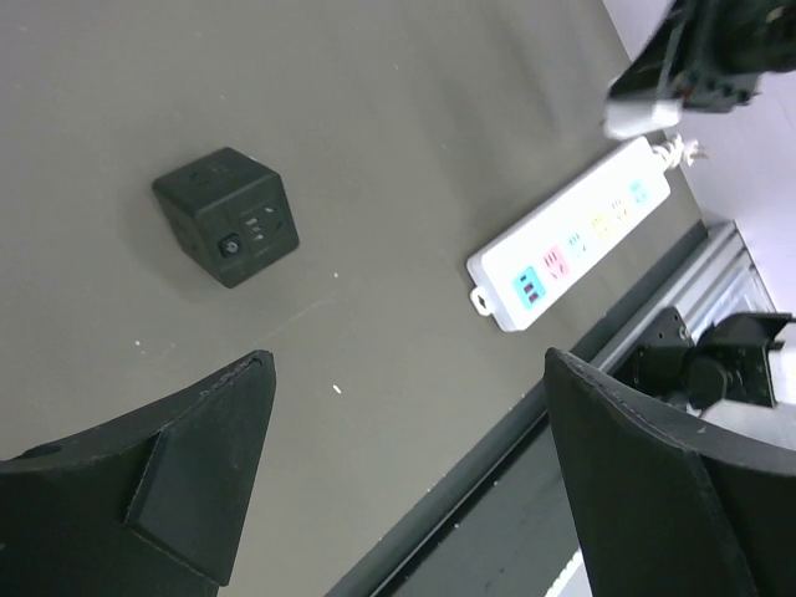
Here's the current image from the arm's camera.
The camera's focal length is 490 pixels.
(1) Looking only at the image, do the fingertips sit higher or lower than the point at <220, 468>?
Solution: Higher.
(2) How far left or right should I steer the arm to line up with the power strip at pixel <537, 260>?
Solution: Right 12.3 centimeters.
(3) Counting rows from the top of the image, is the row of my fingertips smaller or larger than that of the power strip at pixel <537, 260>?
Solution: Larger.
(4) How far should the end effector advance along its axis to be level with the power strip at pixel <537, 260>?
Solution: 24.3 centimeters.
